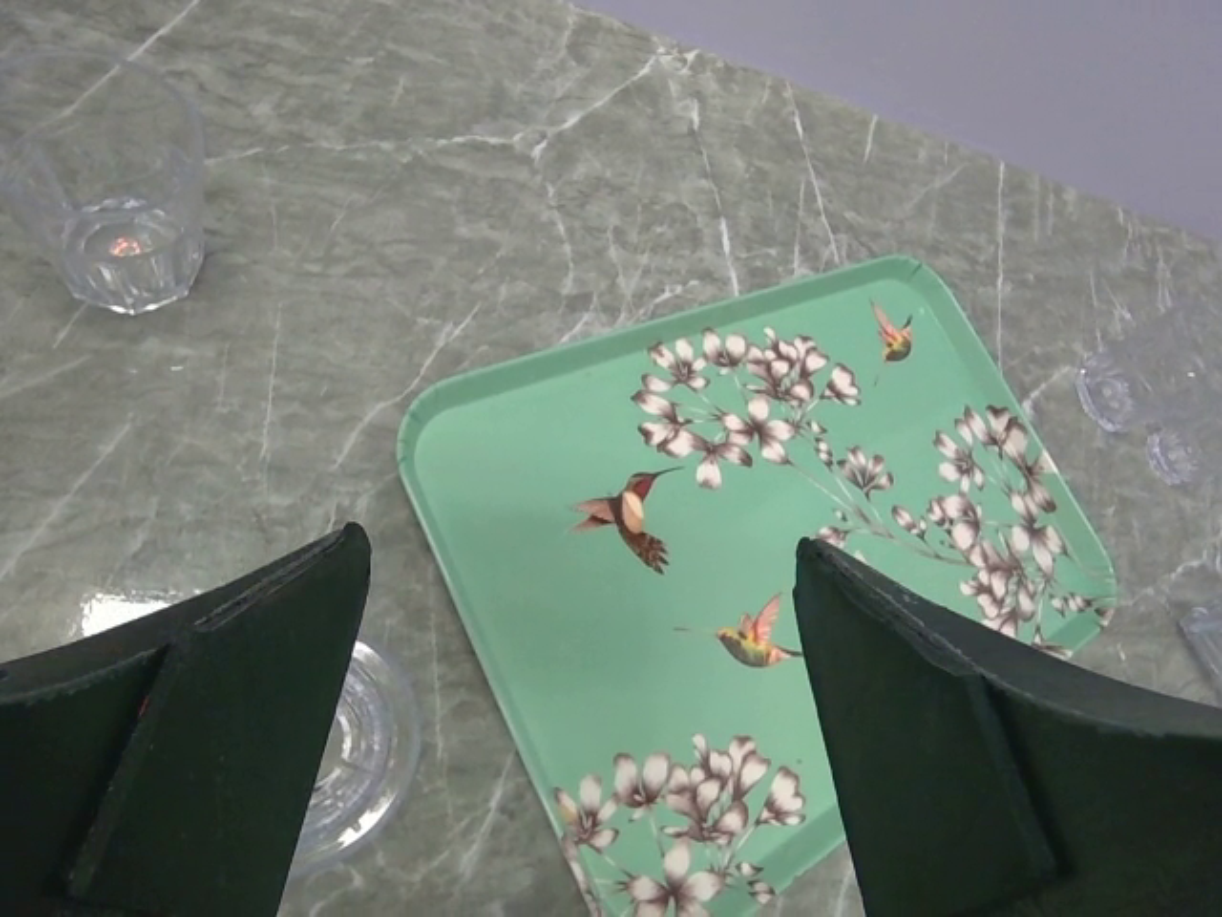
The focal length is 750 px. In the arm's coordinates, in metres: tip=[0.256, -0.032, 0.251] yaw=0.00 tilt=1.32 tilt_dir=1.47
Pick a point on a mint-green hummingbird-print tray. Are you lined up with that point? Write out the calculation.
Mint-green hummingbird-print tray: pixel (833, 405)
Going straight down, the gripper lands at: (408, 689)
Error right in the picture: about 0.258 m
Error up in the picture: about 0.201 m
Picture right, in the arm's axes = (cos(yaw), sin(yaw)) = (cos(0.00), sin(0.00)) = (1.000, 0.000)
Picture up, in the arm's axes = (-sin(yaw), cos(yaw)) = (0.000, 1.000)
Move = error right * picture right + error up * picture up = 0.258 * (1.000, 0.000) + 0.201 * (0.000, 1.000) = (0.258, 0.201) m
Goal = tip + move = (0.256, -0.032) + (0.258, 0.201) = (0.514, 0.169) m
Length of the move = sqrt(0.258^2 + 0.201^2) = 0.327 m
Lined up (within 0.02 m)? 0.327 >= 0.02, so no
